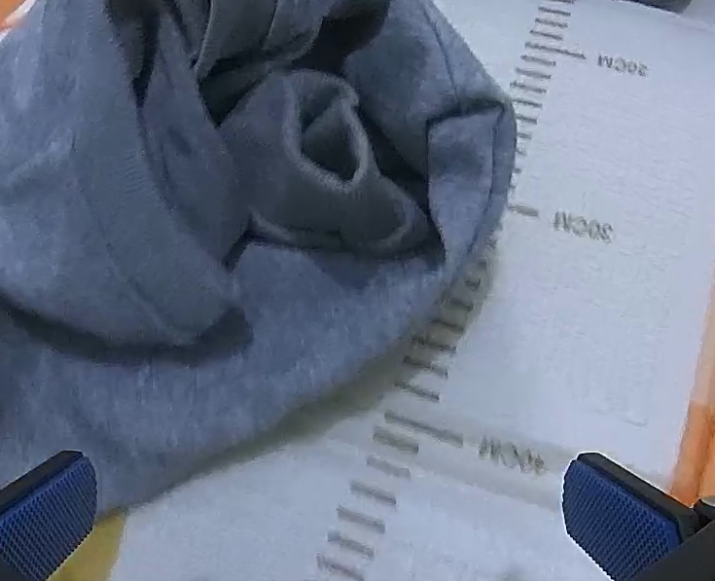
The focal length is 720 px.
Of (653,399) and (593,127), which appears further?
(593,127)

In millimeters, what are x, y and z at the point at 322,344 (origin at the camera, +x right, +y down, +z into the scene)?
(-13, 20, 274)

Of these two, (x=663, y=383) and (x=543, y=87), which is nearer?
(x=663, y=383)

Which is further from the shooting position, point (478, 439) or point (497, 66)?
point (497, 66)

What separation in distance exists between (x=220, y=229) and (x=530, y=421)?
0.478 ft

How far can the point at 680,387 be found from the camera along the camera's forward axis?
10.94 inches

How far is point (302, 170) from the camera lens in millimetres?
255

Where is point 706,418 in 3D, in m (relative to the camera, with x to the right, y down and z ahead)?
(0.143, 0.052, 0.270)

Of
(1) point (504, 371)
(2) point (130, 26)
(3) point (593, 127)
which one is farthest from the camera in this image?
(3) point (593, 127)

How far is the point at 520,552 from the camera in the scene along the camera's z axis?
0.257 metres

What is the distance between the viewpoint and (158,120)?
0.262m

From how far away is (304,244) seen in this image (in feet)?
1.003

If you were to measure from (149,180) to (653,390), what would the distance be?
0.215m

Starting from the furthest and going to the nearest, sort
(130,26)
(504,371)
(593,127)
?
(593,127) > (504,371) > (130,26)

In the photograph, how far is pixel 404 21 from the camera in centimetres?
26.7

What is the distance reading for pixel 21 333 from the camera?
29.9cm

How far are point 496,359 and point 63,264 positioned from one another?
17.9 cm

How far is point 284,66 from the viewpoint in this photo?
0.285m

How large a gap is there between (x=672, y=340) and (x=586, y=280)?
0.152ft

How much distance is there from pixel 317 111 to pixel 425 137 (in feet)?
0.144

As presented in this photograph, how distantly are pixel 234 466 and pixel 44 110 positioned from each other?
166mm

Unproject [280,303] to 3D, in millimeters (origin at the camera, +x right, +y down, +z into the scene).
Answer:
(-32, 5, 307)

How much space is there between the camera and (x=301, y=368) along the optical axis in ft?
0.884
